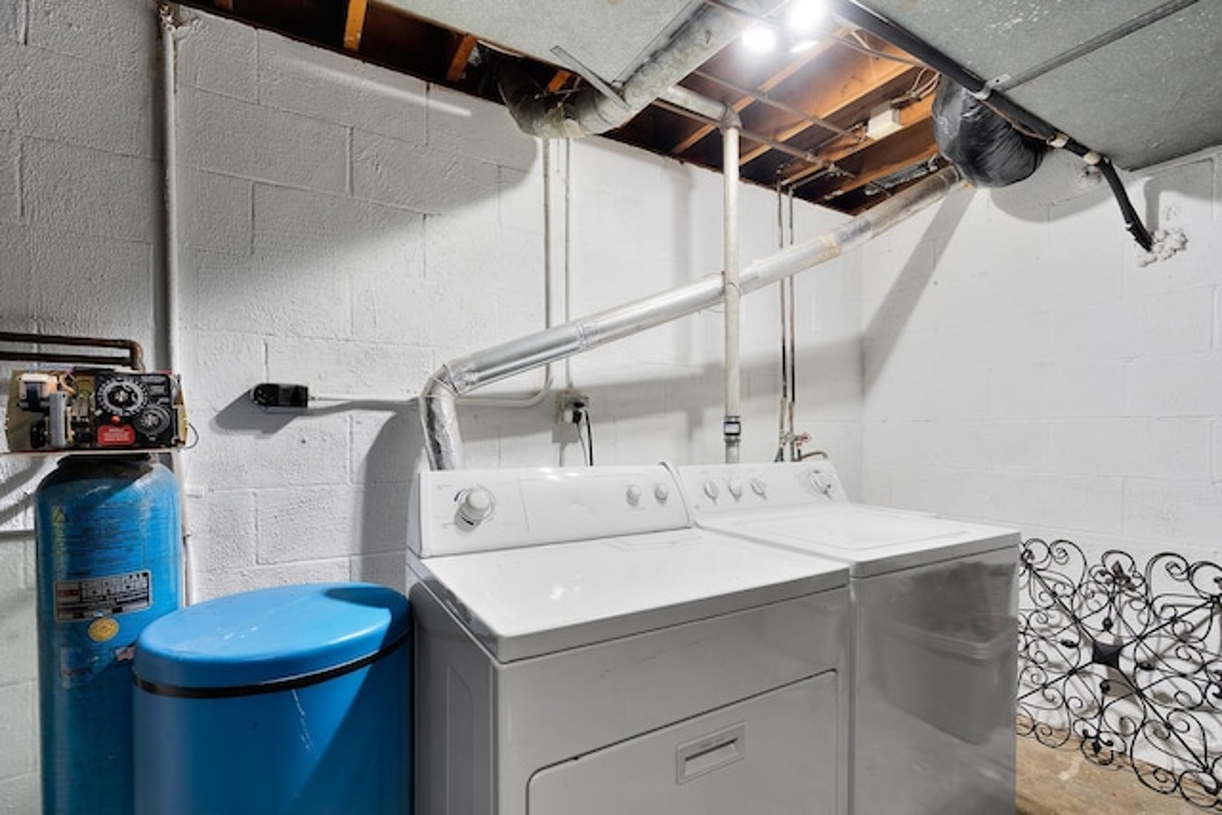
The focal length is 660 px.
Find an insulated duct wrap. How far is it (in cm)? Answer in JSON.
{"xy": [982, 140], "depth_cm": 192.7}
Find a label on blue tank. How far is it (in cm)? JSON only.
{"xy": [104, 596], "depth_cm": 121.3}
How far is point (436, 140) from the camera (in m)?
1.86
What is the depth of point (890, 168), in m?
2.50
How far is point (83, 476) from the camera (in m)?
1.21
